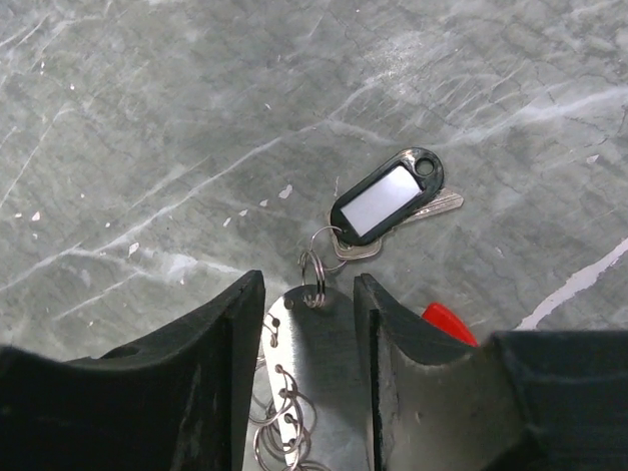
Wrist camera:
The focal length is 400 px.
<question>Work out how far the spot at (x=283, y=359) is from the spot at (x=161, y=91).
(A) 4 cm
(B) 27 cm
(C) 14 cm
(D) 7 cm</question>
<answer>(C) 14 cm</answer>
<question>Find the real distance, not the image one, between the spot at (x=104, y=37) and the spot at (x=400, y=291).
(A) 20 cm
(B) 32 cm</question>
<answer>(A) 20 cm</answer>
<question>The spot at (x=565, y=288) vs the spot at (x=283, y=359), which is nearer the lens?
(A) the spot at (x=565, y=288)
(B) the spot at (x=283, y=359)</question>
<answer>(A) the spot at (x=565, y=288)</answer>
